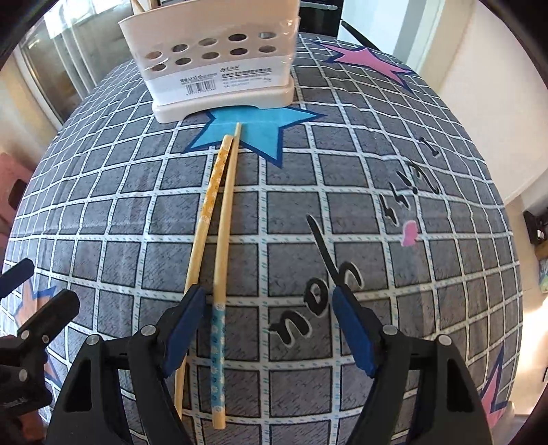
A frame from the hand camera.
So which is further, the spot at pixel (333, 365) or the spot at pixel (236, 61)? the spot at pixel (236, 61)
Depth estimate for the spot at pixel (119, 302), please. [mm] 117 millimetres
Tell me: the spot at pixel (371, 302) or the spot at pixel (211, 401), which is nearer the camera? the spot at pixel (211, 401)
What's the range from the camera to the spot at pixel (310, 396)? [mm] 97 millimetres
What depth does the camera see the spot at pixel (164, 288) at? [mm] 123 millimetres
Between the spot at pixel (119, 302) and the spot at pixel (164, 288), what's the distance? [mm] 41 millimetres
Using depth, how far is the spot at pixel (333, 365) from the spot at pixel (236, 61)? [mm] 241 millimetres
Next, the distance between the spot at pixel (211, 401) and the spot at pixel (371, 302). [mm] 115 millimetres
